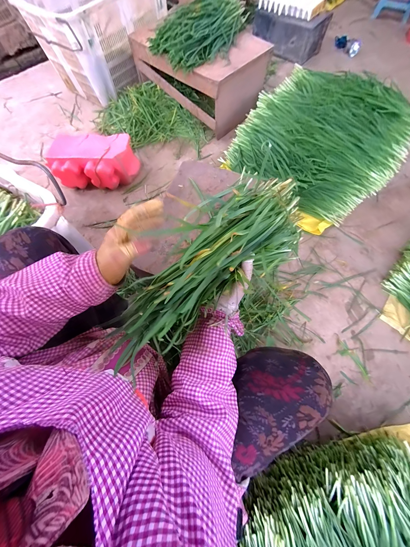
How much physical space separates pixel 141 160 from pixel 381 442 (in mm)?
1412

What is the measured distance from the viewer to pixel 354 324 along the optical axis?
0.702 m

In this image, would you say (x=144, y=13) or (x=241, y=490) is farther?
(x=144, y=13)

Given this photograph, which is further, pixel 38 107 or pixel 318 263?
pixel 38 107

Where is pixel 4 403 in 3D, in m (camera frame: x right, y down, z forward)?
(-0.183, 0.118, 0.179)

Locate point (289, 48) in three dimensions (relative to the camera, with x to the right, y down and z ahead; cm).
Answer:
(51.3, -137.4, 119.7)

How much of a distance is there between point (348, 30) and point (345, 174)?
1599 millimetres

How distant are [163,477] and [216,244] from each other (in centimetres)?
28.3

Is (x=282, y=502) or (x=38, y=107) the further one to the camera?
(x=38, y=107)

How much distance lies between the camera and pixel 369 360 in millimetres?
664

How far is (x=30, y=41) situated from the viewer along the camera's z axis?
1.334 meters

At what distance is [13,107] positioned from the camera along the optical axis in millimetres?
1162

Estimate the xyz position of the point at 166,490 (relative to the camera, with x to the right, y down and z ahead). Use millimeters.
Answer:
(-36, 204, 185)

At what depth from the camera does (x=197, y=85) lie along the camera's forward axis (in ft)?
2.802

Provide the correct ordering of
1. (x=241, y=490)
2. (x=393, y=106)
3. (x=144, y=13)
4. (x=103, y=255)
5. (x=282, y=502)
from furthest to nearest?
(x=144, y=13)
(x=393, y=106)
(x=282, y=502)
(x=241, y=490)
(x=103, y=255)

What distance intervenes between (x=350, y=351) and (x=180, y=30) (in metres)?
1.429

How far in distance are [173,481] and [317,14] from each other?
2050 mm

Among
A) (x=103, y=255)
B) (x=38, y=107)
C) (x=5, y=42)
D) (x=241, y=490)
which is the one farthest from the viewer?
(x=5, y=42)

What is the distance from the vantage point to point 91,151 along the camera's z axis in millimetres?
819

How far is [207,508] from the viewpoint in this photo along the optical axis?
0.657 ft

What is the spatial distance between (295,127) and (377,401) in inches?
40.66

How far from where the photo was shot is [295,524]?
43.6cm

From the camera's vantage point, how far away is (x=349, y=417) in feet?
2.007
